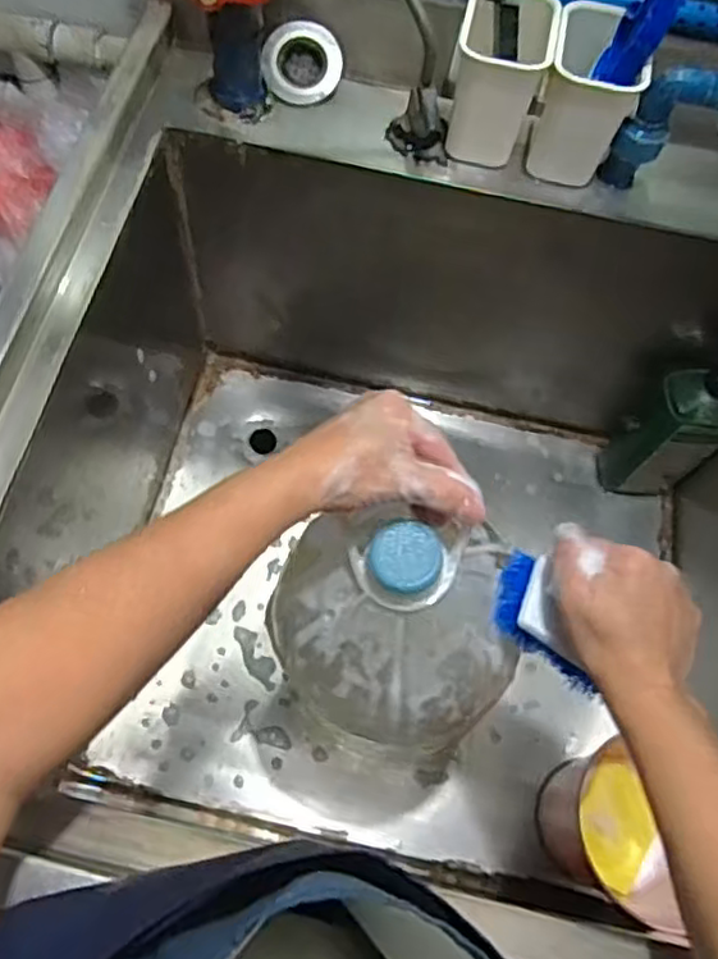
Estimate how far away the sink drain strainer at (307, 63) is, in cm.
69.7
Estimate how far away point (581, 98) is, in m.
0.603
